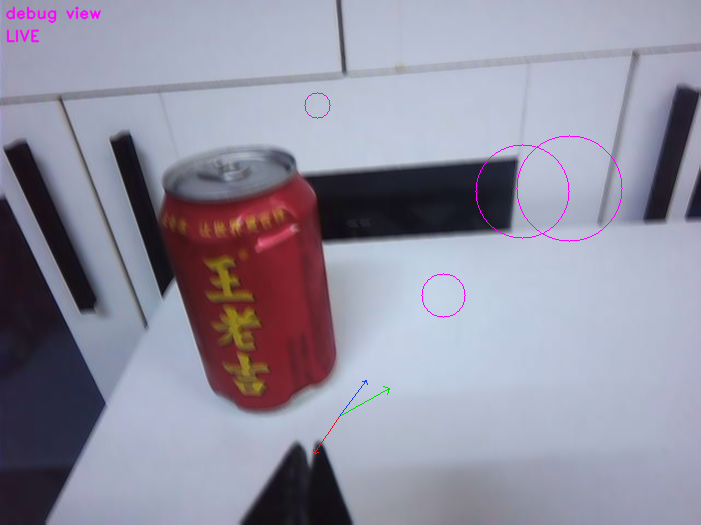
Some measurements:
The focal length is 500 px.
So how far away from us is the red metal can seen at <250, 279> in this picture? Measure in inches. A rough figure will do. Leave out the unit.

8

